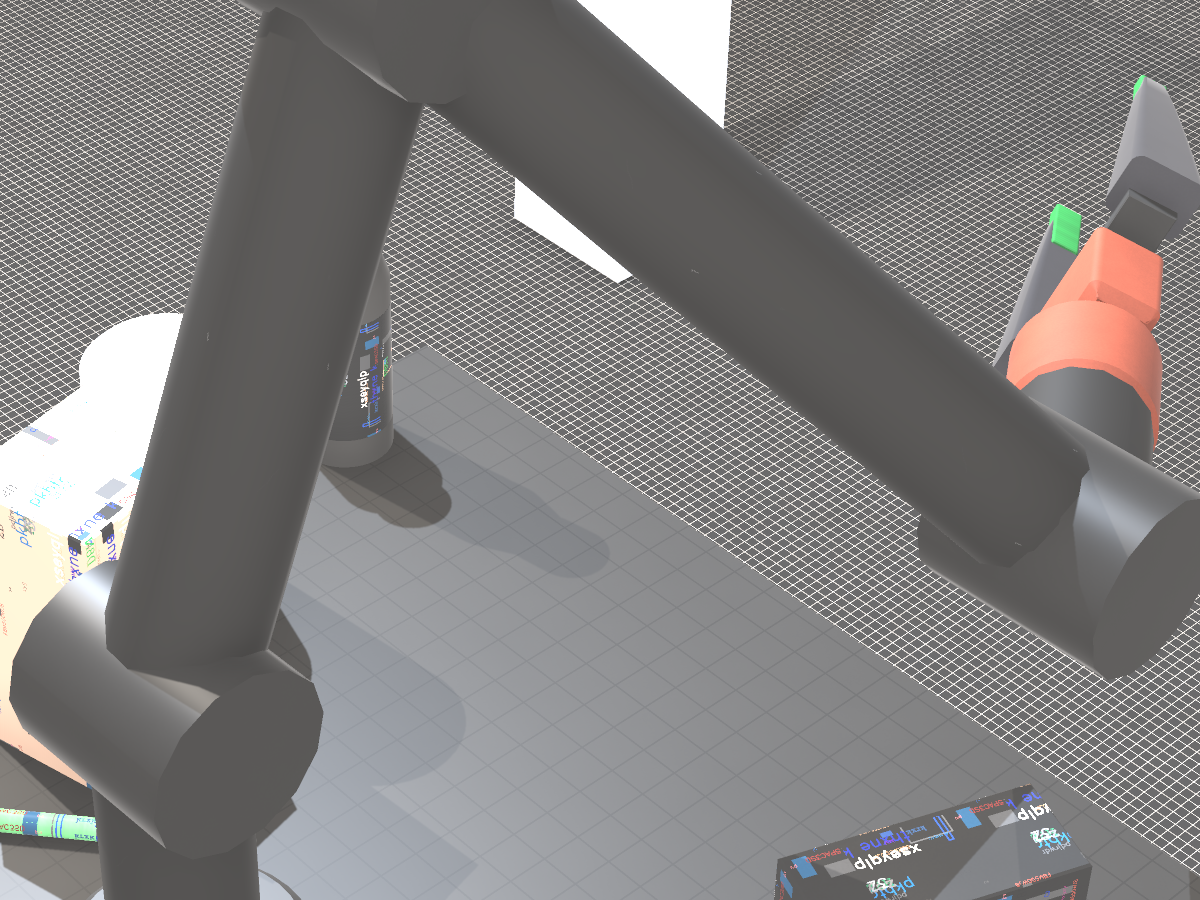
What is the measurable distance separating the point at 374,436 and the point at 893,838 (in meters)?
0.45

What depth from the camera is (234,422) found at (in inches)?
35.53

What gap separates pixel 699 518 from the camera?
107.06 inches

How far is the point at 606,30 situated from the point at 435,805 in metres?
0.37

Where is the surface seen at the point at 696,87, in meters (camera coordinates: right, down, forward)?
(0.096, -0.361, 2.937)

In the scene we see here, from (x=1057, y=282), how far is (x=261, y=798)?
0.44 meters

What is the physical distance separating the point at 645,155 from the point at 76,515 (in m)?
0.30

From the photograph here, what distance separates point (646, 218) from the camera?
0.90 meters

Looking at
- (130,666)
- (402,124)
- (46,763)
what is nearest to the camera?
(402,124)

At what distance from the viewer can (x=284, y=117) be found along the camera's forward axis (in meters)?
0.87

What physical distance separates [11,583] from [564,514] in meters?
0.28

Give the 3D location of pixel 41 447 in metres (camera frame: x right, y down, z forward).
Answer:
(-0.209, -0.001, 1.105)

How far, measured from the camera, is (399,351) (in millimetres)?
2908

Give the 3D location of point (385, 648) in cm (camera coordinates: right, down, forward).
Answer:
(-8.9, 8.2, 121.7)

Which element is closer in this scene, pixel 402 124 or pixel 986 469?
pixel 402 124

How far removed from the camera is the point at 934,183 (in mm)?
3170

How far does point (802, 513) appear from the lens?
2.73 metres

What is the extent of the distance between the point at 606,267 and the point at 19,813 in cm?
192.1

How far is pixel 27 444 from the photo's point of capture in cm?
110.7

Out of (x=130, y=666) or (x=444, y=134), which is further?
(x=444, y=134)

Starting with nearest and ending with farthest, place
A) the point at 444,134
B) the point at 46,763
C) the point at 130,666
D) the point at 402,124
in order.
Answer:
the point at 402,124 → the point at 130,666 → the point at 46,763 → the point at 444,134

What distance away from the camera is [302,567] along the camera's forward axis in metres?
1.26
